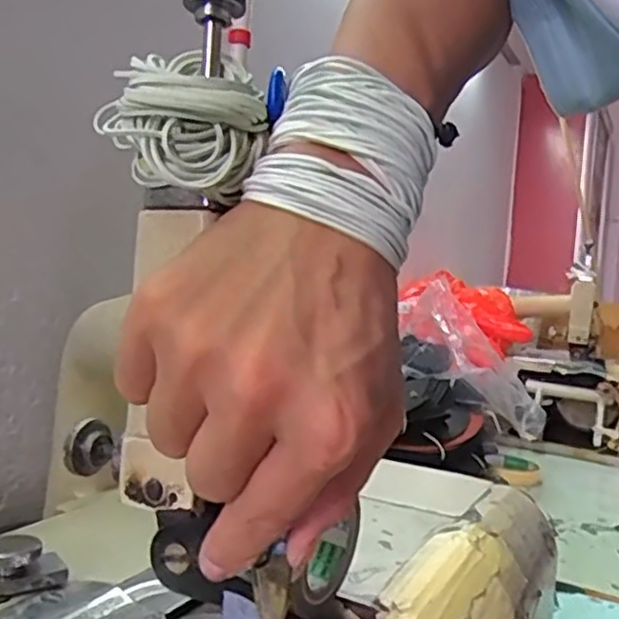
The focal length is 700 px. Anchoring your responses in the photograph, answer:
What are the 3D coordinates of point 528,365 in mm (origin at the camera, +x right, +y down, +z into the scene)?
(386, 98, 1242)

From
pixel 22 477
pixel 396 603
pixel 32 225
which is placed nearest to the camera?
pixel 396 603

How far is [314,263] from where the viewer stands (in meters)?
0.213

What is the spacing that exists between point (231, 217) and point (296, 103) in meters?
0.049

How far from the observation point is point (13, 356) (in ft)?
1.805

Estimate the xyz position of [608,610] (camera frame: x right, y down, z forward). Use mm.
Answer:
(263, 265, 623)

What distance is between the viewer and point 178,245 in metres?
0.240

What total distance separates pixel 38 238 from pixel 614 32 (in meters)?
0.417

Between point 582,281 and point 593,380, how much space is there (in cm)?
17.6

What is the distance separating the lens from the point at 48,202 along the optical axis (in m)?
0.519

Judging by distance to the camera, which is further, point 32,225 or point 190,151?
point 32,225

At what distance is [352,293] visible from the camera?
21.2 centimetres

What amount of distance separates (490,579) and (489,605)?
2.2cm

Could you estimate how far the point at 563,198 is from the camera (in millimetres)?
2192

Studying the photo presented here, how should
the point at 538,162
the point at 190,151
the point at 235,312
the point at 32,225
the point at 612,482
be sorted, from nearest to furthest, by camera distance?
the point at 235,312, the point at 190,151, the point at 32,225, the point at 612,482, the point at 538,162

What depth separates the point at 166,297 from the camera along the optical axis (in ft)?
0.651

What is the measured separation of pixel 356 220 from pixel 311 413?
0.069 metres

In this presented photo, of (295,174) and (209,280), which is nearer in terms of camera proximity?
(209,280)

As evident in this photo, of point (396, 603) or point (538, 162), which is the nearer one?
point (396, 603)

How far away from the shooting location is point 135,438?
24.9cm

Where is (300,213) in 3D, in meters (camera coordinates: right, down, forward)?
(-0.003, -0.031, 0.221)

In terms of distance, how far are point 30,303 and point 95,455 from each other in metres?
0.319

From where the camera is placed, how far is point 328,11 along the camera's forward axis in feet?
3.169
